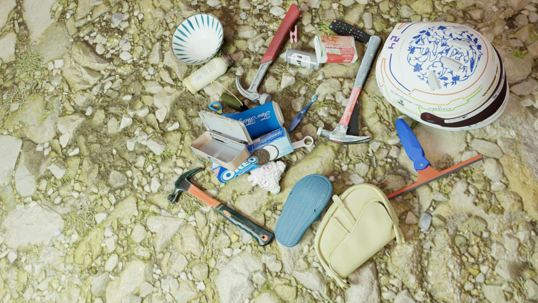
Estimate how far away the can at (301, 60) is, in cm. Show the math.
Edge pixels: (284, 55), (321, 64)
Real span ≈ 11.1 cm
Span in pixels = √((321 − 284)² + (64 − 55)²) = 38 px
Focal length ≈ 390 px
Distance from the camera = focal length × real span ÷ span in pixels = 390 × 11.1 ÷ 38 = 113.9 cm
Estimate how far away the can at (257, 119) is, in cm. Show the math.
Edge pixels: (227, 117), (277, 103)
Real span ≈ 14.9 cm
Span in pixels = √((277 − 227)² + (117 − 103)²) = 52 px
Distance from the camera = focal length × real span ÷ span in pixels = 390 × 14.9 ÷ 52 = 111.8 cm
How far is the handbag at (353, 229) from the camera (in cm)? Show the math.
Edge pixels: (319, 260), (390, 202)
Real span ≈ 22.4 cm
Span in pixels = √((390 − 319)² + (260 − 202)²) = 92 px
Distance from the camera = focal length × real span ÷ span in pixels = 390 × 22.4 ÷ 92 = 95.0 cm
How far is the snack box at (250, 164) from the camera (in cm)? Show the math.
Edge pixels: (213, 172), (289, 137)
Real span ≈ 23.0 cm
Span in pixels = √((289 − 213)² + (172 − 137)²) = 84 px
Distance from the camera = focal length × real span ÷ span in pixels = 390 × 23.0 ÷ 84 = 106.8 cm
